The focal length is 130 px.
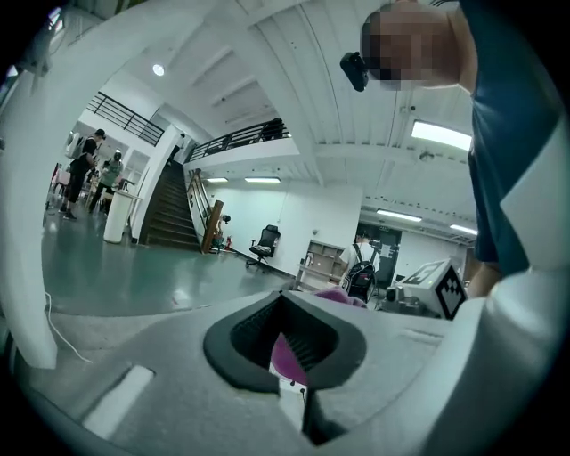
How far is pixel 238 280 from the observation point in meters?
2.018

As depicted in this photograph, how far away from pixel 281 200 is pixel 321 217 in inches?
48.02

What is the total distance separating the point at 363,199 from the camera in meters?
3.444

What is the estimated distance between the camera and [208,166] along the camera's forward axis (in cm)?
370.1

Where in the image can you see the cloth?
(284, 354)

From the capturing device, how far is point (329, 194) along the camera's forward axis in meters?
3.155

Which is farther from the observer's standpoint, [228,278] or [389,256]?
[389,256]

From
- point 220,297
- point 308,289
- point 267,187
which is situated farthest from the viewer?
point 267,187

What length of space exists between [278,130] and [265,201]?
1977 mm

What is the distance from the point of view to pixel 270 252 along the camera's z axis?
317.7 cm

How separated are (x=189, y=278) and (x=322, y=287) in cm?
250.8

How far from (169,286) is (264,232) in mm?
2664

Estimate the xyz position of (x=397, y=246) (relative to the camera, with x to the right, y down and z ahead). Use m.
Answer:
(4.223, 0.760, 4.040)

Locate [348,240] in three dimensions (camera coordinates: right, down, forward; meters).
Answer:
(1.438, 0.334, 2.750)

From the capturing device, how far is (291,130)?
1717mm

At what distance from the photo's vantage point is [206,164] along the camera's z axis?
12.461ft

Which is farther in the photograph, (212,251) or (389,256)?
(389,256)

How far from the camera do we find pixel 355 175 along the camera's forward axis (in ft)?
8.533
